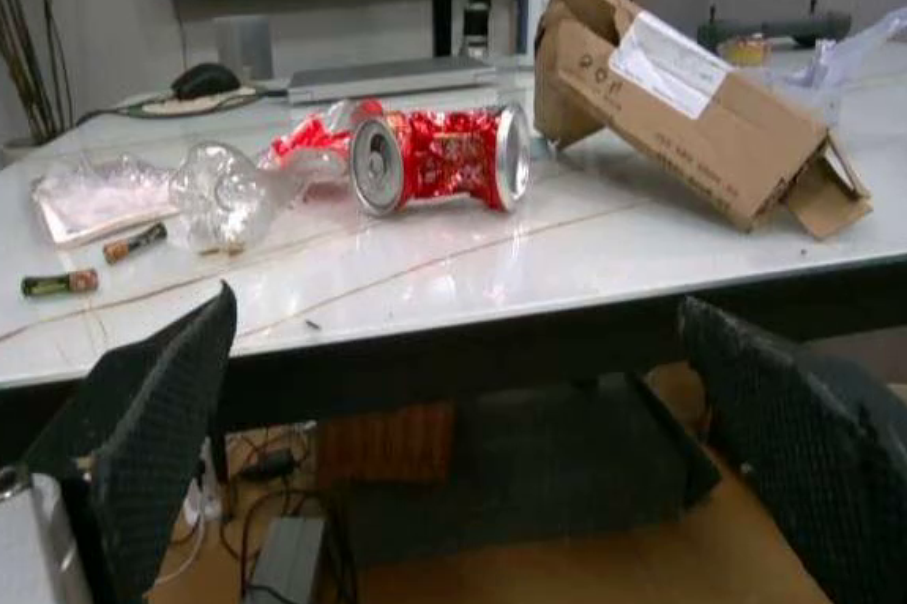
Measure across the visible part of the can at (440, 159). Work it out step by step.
True size ≈ 13.0 cm
Edges: (351, 163), (529, 156)
Apparent size = sqrt((529 - 351)^2 + (163 - 156)^2) = 178 px
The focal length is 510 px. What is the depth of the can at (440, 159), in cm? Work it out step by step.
Depth = focal length * true size / apparent size = 510 * 13.0 / 178 = 37.2 cm
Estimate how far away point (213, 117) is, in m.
0.708
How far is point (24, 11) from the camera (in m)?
2.266
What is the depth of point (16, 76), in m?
2.107
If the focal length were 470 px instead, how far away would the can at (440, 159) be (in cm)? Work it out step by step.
Depth = focal length * true size / apparent size = 470 * 13.0 / 178 = 34.3 cm
